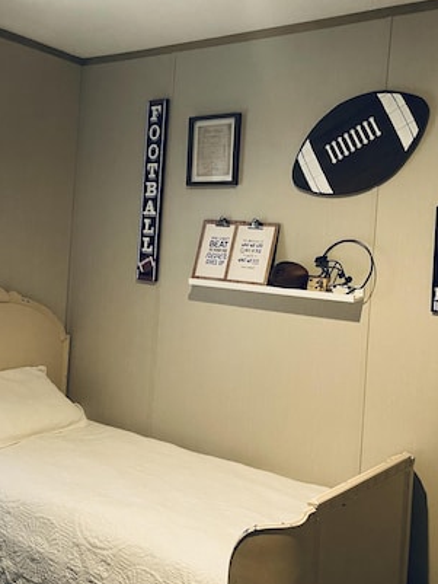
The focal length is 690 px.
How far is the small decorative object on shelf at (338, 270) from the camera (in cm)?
287.1
